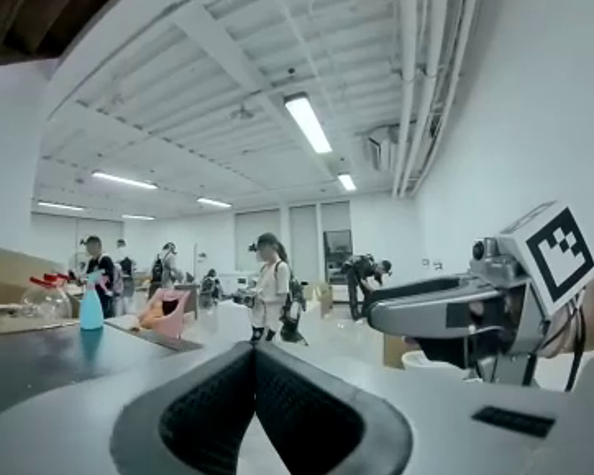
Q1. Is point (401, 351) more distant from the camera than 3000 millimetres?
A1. No

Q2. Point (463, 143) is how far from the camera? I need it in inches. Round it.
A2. 83

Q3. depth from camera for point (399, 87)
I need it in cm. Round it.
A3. 219

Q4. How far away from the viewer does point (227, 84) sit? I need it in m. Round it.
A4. 1.94

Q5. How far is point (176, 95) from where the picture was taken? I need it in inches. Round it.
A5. 78

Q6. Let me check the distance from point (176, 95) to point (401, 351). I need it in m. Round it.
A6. 3.31

